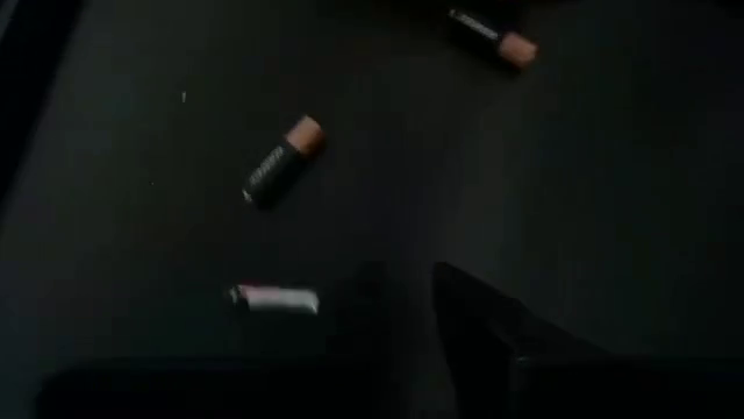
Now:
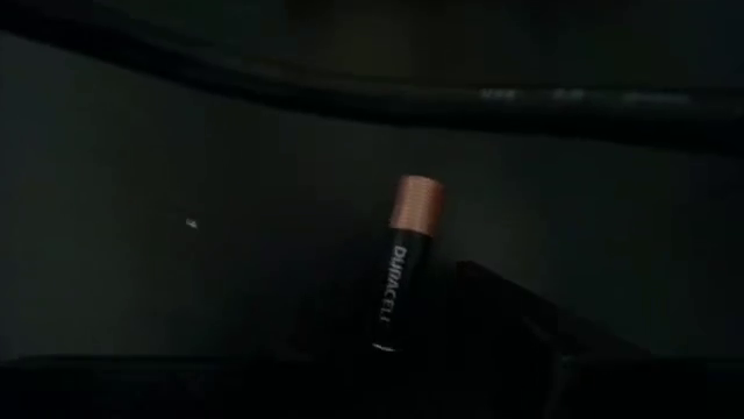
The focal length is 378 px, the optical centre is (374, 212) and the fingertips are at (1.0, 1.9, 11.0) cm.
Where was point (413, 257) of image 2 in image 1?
[285, 159]
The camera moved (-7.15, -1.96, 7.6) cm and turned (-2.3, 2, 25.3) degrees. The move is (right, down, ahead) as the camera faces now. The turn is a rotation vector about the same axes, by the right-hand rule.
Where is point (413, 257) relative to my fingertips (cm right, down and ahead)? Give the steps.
Match in image 1: (285, 159)
Lens distortion: small
Without the rotation = (285, 159) rotated by (2.3, -2, -25.3) degrees = (253, 190)
Shift in x = 253 - 413 = -160 px
Pixels from centre = 253 - 374 = -121 px
Depth = (focal length * move right - pixels from centre * move ahead) / shift = (378 * (-7.15) - (-121) * 7.6) / (-160) = (-2702.7 - (-919.6)) / (-160) = -1783.1 / (-160) = 11.1 cm
Right of the camera = (x - centre x) * depth / focal length = (413 - 374) * 11.1 / 378 = 1.1 cm
Down from the camera = (y - centre y) * depth / focal length = (257 - 212) * 11.1 / 378 = 1.3 cm
Offset = (right, down, depth) - fingertips = (1.1, 1.3, 11.1) - (1.0, 1.9, 11.0) = (0.1, -0.6, 0.1) cm
Between the fingers? yes
